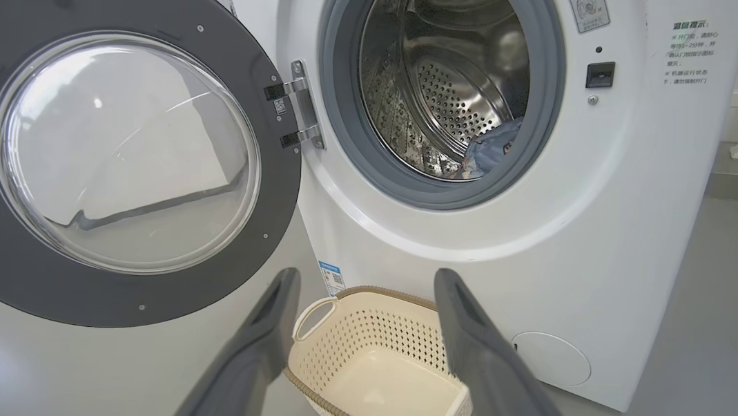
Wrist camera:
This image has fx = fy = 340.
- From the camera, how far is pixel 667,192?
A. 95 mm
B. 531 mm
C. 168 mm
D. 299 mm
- D. 299 mm
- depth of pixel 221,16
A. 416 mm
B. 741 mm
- A. 416 mm
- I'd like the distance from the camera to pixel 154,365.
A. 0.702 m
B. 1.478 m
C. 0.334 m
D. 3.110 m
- A. 0.702 m
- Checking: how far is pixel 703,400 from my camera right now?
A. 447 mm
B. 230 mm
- A. 447 mm
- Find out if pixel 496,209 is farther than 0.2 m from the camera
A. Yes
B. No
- A. Yes
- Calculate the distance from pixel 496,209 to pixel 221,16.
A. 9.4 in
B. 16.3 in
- B. 16.3 in
